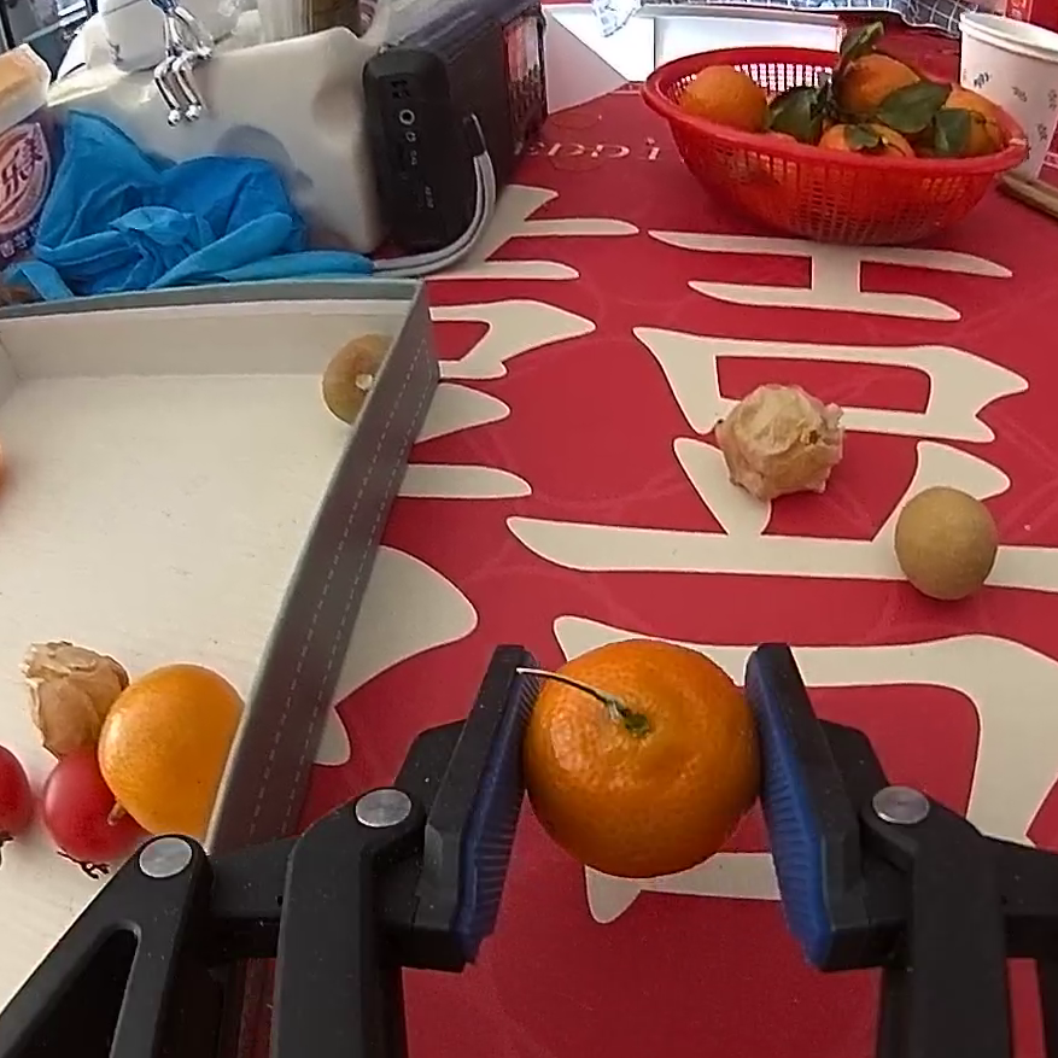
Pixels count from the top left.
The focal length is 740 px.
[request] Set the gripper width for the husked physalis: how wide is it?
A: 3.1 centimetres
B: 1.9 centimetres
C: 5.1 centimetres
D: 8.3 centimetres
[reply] A
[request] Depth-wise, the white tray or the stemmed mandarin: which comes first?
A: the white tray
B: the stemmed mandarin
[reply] B
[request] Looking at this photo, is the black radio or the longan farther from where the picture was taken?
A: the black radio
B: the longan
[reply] A
